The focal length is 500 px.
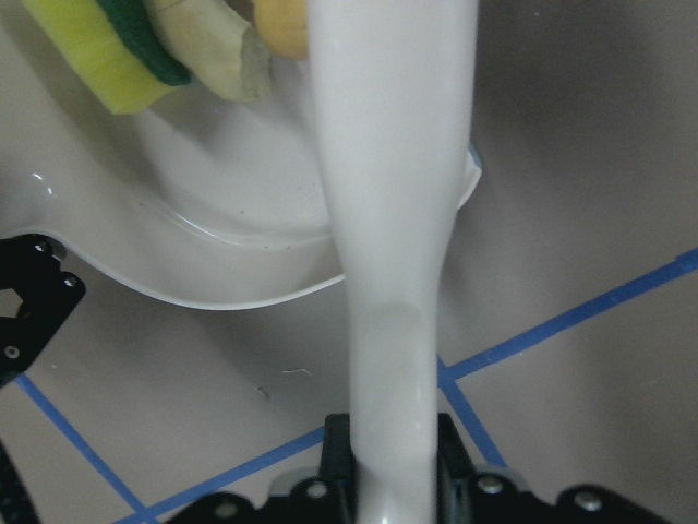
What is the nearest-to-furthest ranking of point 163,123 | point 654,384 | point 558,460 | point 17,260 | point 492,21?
point 17,260
point 492,21
point 163,123
point 654,384
point 558,460

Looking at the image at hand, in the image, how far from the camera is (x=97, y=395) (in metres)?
0.323

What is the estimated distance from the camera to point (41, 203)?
0.740ft

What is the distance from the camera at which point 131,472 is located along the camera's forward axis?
1.130 ft

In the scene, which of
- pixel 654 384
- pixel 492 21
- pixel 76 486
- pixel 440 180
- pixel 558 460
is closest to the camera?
pixel 440 180

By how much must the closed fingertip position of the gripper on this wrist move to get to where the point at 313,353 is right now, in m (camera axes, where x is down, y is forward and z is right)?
(-0.004, 0.138, -0.036)

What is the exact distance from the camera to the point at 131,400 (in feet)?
1.058

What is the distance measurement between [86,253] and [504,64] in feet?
0.670

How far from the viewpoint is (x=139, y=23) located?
0.636 feet

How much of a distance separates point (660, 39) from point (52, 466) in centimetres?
44.2

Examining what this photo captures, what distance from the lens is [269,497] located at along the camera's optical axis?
112 millimetres

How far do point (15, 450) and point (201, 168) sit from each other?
0.252m

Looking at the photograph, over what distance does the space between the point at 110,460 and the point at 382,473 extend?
289 mm

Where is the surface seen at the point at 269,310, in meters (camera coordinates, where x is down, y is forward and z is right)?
(0.030, 0.291, -0.049)

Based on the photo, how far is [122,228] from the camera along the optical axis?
0.244 metres

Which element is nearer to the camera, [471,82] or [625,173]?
[471,82]

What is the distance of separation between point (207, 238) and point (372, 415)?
176 mm

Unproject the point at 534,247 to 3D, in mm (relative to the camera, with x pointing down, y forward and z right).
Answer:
(-6, 262, 93)

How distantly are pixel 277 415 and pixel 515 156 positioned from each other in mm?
207

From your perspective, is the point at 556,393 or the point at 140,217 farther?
the point at 556,393

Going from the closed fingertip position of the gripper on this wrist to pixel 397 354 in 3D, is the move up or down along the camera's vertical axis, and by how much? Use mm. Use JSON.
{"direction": "up", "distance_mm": 36}

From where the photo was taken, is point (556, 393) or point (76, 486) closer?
point (556, 393)

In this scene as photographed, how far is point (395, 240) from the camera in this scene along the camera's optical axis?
0.121m

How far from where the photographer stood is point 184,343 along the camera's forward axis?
304mm

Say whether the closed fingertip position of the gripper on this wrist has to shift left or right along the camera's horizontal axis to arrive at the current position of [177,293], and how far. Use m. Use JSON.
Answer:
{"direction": "left", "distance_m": 0.089}

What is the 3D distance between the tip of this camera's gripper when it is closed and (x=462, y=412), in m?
0.155

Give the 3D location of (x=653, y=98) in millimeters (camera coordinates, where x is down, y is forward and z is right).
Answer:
(-74, 232, 138)
